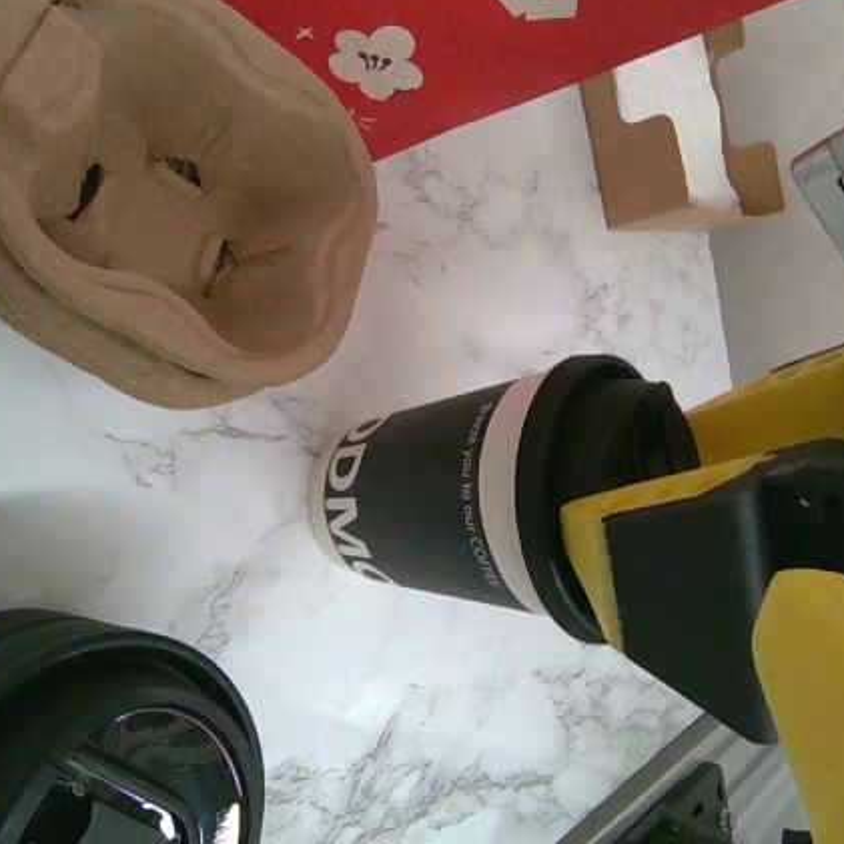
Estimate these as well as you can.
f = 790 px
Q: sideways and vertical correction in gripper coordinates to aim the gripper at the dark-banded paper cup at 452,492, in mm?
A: right 26 and down 81
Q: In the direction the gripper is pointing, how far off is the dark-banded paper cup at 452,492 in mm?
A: 122
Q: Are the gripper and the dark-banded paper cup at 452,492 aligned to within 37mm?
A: nope
